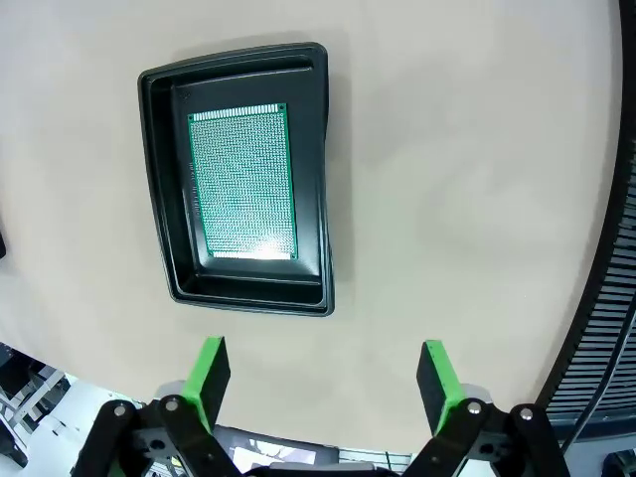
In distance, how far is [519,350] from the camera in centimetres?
27.5

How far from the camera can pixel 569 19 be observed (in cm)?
16.7

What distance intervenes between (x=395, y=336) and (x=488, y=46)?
0.785 feet

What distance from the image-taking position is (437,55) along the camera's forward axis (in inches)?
8.01

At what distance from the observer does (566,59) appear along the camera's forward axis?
18.0 centimetres

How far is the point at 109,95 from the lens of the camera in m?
0.259

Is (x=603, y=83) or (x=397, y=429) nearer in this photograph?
(x=603, y=83)

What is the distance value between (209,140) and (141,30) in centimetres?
11.9

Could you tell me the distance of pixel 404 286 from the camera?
0.900ft

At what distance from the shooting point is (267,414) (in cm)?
37.0

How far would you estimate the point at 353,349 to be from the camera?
308 mm

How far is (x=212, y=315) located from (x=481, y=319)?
24.4 centimetres

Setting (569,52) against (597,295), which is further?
(597,295)

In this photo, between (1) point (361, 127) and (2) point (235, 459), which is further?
(2) point (235, 459)

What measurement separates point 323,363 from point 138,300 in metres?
0.203

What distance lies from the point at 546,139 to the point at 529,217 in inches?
2.33

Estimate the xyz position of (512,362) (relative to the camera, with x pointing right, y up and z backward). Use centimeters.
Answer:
(17.9, -10.5, -28.1)

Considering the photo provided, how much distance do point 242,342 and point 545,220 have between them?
11.29 inches

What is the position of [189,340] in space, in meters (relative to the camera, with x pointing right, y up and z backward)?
(-0.134, -0.097, -0.348)

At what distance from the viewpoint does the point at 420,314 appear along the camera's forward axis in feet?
0.921

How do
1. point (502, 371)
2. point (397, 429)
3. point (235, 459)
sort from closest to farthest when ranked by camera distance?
1. point (502, 371)
2. point (397, 429)
3. point (235, 459)

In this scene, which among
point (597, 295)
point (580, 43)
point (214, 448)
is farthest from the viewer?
point (597, 295)

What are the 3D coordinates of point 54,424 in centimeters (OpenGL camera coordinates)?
(-53.9, -36.3, -51.8)
